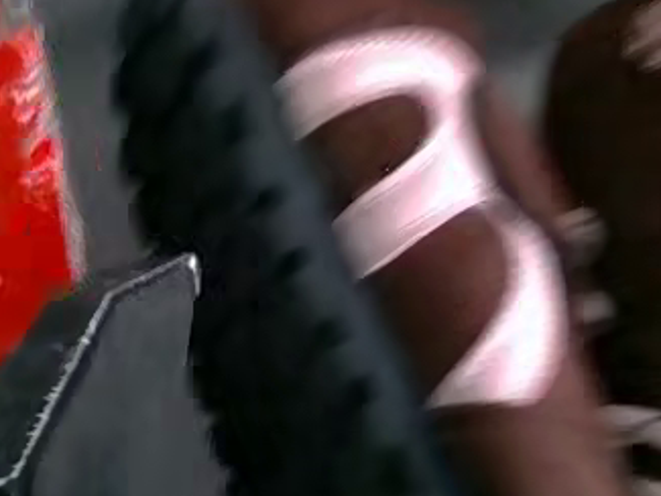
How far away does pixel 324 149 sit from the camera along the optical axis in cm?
14.1

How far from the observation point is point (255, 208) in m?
0.135

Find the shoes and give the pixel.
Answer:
(552, 289)

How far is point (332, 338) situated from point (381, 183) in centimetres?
2.9

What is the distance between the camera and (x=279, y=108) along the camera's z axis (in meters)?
0.141

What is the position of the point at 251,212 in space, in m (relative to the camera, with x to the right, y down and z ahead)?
(-0.013, -0.006, 0.136)

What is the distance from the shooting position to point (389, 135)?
0.144m

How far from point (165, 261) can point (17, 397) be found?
0.034 m

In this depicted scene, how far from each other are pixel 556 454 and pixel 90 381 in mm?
86

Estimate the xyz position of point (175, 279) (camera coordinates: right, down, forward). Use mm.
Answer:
(-19, 4, 99)

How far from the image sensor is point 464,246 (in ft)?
0.457

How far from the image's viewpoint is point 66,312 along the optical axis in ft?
0.256

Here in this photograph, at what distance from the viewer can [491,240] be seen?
0.462 ft

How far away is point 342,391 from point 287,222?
0.029 meters

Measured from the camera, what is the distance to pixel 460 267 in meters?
0.138
